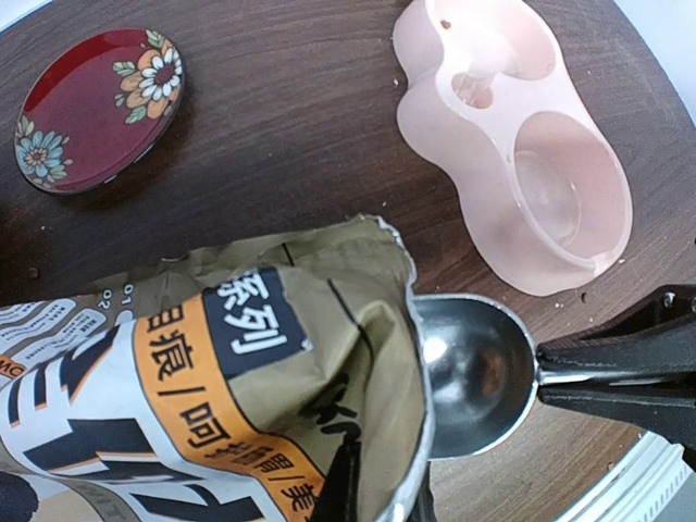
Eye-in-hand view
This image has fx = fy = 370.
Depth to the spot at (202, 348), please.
7.2 cm
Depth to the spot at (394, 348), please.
7.2 cm
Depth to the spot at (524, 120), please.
23.6 cm
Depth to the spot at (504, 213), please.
23.2 cm
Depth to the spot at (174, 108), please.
22.2 cm
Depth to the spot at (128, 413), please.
6.6 cm
